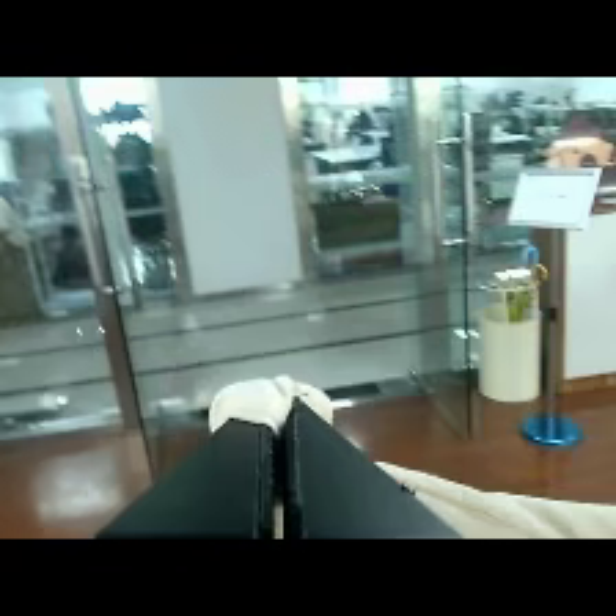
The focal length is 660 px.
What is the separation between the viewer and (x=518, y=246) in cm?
142.9

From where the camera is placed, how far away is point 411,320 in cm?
149.0

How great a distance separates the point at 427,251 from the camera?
142.9 cm

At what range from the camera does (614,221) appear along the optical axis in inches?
56.38

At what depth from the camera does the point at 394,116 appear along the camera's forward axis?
133.3cm

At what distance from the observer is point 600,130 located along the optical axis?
1.363 m

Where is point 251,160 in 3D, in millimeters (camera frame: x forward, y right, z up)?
(1317, -71, 315)

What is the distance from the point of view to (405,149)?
1.353m

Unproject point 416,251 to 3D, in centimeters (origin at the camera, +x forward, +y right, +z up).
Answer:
(142.8, 27.9, 14.6)

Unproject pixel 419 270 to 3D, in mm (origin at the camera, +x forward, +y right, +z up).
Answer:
(1443, 288, 105)

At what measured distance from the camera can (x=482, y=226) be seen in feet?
4.603

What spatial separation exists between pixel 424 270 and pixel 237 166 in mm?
464

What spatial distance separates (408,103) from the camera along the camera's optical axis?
1.328 metres
